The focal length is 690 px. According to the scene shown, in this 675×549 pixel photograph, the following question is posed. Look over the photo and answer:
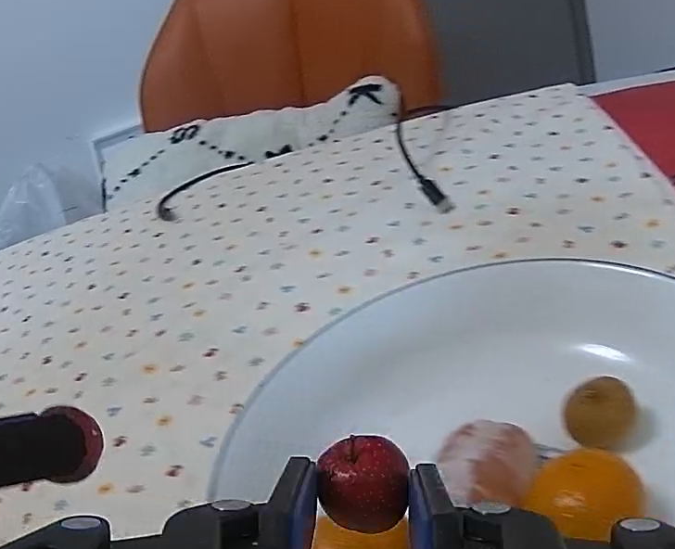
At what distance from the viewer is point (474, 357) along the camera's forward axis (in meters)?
0.289

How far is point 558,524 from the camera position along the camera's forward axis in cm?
18.5

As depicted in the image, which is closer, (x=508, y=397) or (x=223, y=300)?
(x=508, y=397)

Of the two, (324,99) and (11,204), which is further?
(11,204)

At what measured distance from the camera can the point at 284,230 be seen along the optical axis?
482 millimetres

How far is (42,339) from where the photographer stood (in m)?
0.450

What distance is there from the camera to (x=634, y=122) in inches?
19.19

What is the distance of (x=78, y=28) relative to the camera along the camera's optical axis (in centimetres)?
166.7

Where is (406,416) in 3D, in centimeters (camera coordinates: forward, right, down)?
(28.0, 2.8, 5.8)

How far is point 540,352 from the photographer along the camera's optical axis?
280 millimetres

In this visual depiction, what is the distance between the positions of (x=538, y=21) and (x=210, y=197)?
1.451 metres

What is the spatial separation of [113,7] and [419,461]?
5.598 feet

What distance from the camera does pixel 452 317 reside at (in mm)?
295

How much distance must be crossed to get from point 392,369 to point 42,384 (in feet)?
0.771

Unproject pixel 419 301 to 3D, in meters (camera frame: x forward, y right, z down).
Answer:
(0.299, 0.036, 0.012)

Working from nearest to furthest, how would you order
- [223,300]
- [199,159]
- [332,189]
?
1. [223,300]
2. [332,189]
3. [199,159]

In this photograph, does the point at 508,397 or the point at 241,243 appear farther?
the point at 241,243

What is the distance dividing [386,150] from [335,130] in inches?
12.86

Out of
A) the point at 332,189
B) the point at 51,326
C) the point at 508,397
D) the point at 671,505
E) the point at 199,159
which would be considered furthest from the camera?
the point at 199,159

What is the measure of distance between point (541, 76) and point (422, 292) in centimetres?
168.2

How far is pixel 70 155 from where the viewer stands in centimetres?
183.8

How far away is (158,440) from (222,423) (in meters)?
0.034

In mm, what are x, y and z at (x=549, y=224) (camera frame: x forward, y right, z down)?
(392, 123, -30)
